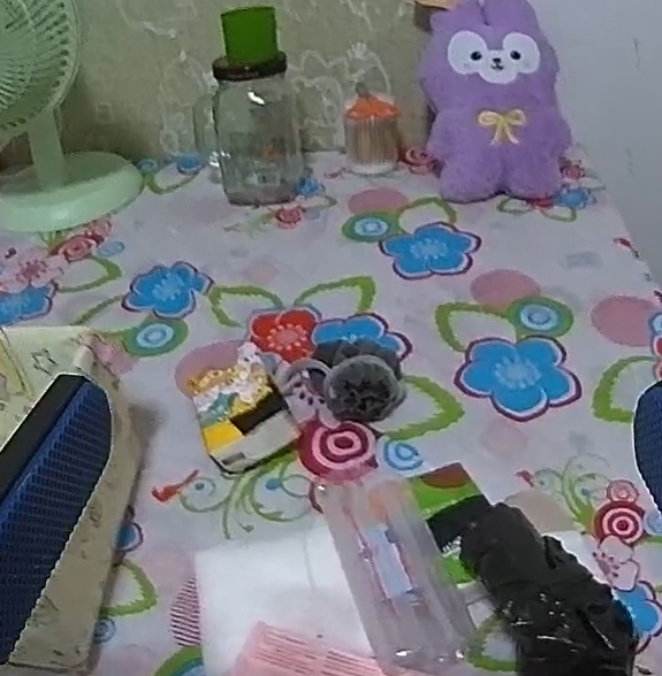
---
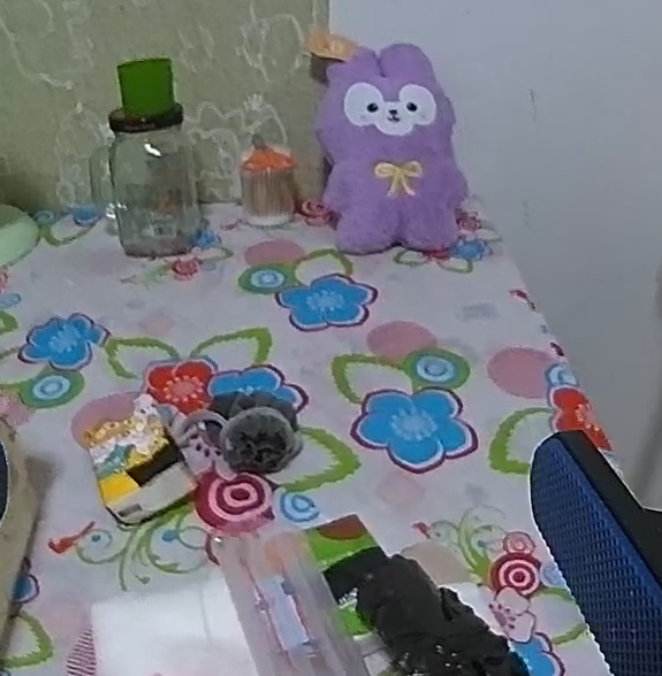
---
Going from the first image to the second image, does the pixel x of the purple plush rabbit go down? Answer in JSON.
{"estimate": "yes"}
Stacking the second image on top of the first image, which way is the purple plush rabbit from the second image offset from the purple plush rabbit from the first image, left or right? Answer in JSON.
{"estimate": "left"}
